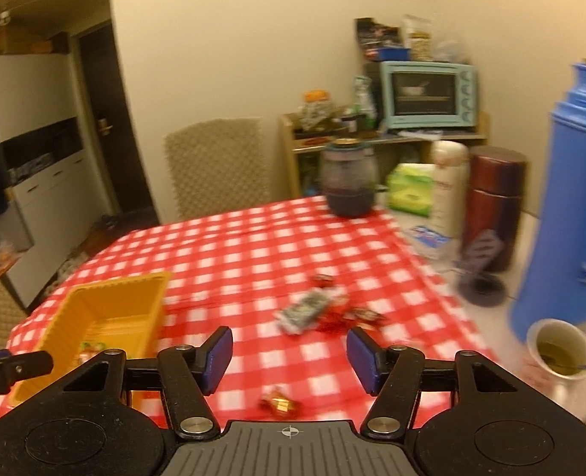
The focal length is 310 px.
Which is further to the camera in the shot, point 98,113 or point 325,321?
point 98,113

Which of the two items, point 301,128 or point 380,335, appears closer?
point 380,335

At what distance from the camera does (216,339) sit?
107 mm

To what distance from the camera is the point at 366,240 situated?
2.039 ft

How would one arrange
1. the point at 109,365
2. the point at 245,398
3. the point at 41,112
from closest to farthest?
the point at 109,365
the point at 245,398
the point at 41,112

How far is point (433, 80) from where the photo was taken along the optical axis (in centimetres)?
119.3

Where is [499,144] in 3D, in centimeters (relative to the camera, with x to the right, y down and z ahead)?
(91.2, -42.6, 115.8)

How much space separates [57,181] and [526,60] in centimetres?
328.2

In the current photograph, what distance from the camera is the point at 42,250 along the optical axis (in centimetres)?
198.1

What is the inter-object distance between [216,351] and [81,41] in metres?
3.827

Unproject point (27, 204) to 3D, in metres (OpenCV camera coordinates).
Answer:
(-2.059, -0.298, 1.834)

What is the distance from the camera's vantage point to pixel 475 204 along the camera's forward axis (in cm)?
46.9

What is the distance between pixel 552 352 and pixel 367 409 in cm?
23.9

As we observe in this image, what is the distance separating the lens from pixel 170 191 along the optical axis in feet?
5.286

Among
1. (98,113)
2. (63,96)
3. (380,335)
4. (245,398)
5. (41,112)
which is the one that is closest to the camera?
(245,398)

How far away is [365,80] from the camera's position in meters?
1.315

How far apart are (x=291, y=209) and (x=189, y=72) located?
3.446 ft

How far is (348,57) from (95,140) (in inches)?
109.87

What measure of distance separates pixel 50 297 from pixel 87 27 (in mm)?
3214

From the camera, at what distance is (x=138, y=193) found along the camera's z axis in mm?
3218

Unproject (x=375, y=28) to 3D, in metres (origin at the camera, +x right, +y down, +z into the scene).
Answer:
(0.409, -1.049, 1.305)

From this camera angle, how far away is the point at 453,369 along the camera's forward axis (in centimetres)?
8.0

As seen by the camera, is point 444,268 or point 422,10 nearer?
point 444,268
